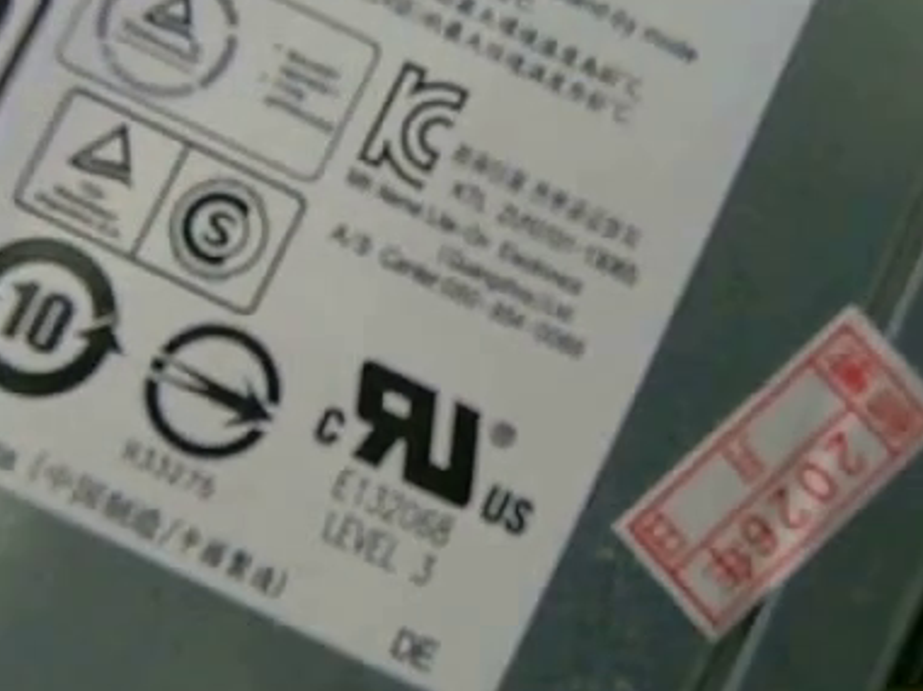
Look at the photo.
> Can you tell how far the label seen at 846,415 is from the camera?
The depth is 4.3 centimetres.
